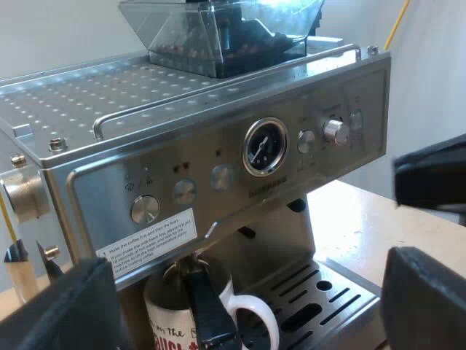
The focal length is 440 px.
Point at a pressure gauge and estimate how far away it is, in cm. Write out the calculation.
Position in the image: (266, 140)
Endpoints: (261, 176), (269, 116)
Size in pixels = sqrt((269 - 261)^2 + (176 - 116)^2) = 61 px
True size ≈ 4.5 cm
Distance from the camera = focal length * true size / size in pixels = 440 * 4.5 / 61 = 32.5 cm
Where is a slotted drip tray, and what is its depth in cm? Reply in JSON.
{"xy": [311, 299], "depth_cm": 50.3}
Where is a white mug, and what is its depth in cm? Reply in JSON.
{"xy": [170, 317], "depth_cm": 37.3}
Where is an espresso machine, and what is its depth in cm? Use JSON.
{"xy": [186, 146], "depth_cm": 28.4}
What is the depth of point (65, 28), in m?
1.05
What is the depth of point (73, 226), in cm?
25.3
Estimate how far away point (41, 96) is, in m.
0.36
